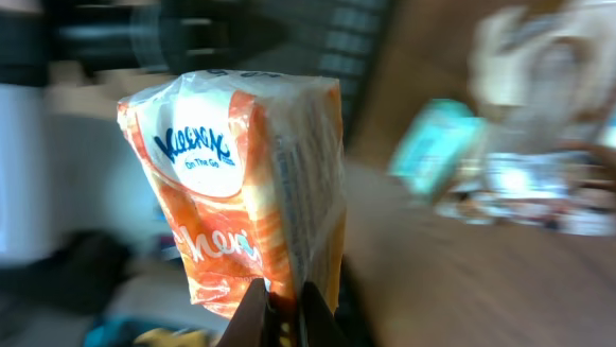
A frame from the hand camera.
sensor-to-spot at x=191, y=126 distance	70 mm.
farther from viewpoint the spot at x=419, y=133 vs the spot at x=106, y=59	The spot at x=419, y=133.
estimated depth of the spot at x=357, y=241	594 mm.
depth of the spot at x=562, y=277	278 mm.
the spot at x=215, y=275 depth value	95 mm.
camera depth of the spot at x=101, y=9	286 mm.
